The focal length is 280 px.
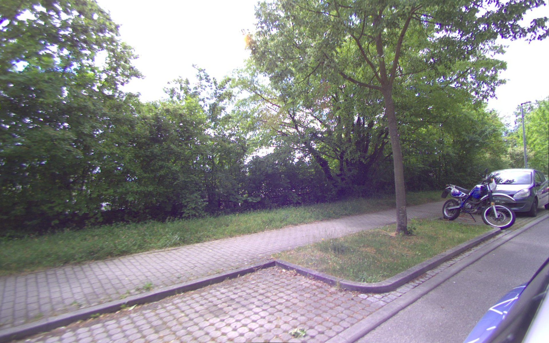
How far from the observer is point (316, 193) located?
42.8 feet

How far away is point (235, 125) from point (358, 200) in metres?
6.13

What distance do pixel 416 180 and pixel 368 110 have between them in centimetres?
1163

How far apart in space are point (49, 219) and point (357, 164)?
463 inches

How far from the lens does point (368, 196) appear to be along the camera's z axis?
43.5ft

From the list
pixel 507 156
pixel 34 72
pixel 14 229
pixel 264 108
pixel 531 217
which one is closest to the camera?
pixel 34 72

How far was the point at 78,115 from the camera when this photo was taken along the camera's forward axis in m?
7.04

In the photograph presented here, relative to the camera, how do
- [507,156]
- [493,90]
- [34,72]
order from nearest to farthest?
[34,72]
[493,90]
[507,156]

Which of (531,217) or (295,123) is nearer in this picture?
(531,217)

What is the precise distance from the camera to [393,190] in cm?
1480

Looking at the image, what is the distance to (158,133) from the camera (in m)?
8.37

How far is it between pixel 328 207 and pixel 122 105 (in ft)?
23.6

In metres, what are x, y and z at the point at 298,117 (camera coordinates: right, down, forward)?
(1.44, -2.58, 14.84)

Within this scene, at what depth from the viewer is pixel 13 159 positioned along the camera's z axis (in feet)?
17.4

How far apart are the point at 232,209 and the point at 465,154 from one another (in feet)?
49.0

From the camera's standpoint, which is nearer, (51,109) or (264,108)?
(51,109)

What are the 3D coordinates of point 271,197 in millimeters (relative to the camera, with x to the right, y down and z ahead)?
(47, 1260, 12755)

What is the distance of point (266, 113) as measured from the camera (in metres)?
15.0

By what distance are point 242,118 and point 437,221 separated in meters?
9.24

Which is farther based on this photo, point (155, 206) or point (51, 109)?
point (155, 206)

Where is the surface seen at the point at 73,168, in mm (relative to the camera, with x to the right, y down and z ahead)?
(-4384, 1, 6292)

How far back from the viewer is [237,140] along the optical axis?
12.5m

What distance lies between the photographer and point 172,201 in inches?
361
